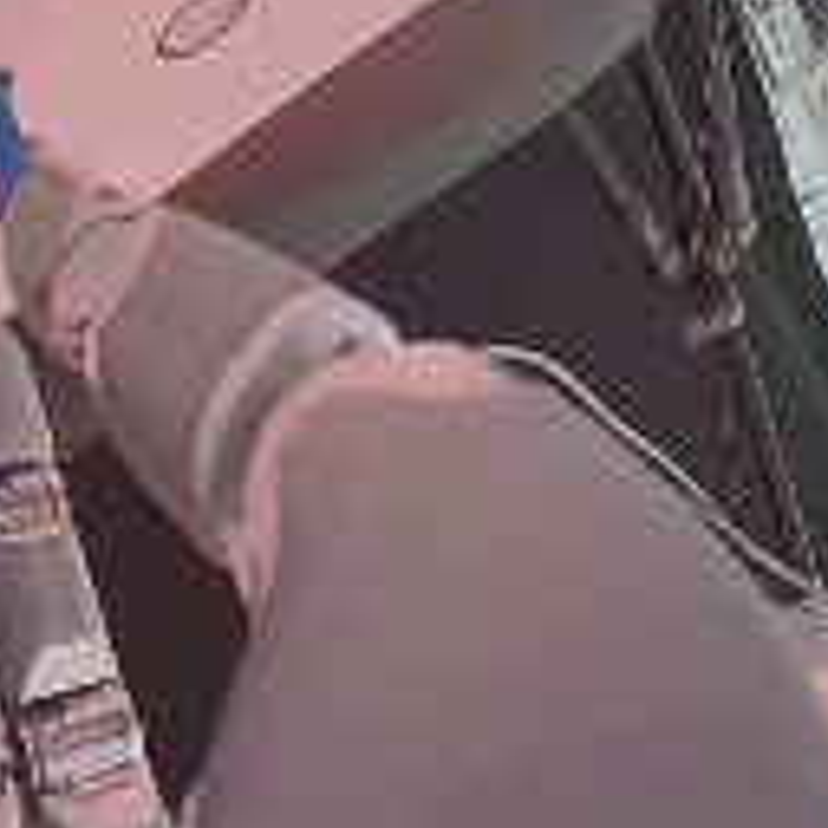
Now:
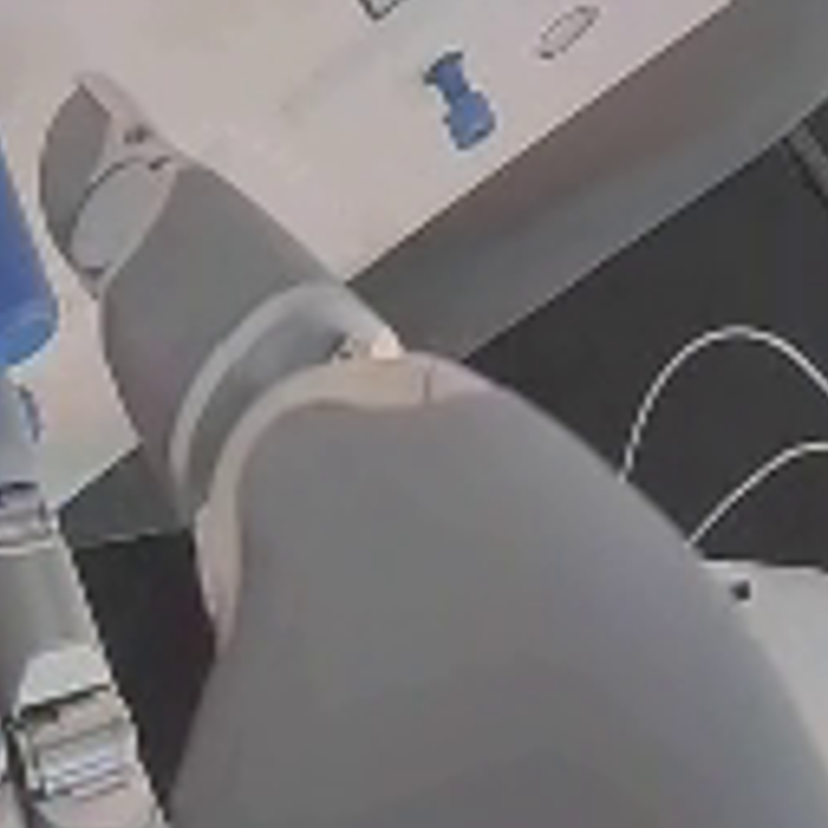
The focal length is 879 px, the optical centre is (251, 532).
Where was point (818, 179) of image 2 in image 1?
[589, 159]
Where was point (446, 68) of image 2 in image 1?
out of view
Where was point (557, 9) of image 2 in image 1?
out of view
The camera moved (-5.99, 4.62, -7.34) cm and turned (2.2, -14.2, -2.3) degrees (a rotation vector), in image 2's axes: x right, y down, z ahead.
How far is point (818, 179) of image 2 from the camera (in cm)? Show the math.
Match in image 1: (589, 159)
Lens distortion: too large to triangulate
Estimated depth ~ 65.3 cm
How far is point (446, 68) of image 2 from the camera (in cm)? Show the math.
Match in image 1: out of view, so can't triangulate
Estimated depth ~ 22.4 cm
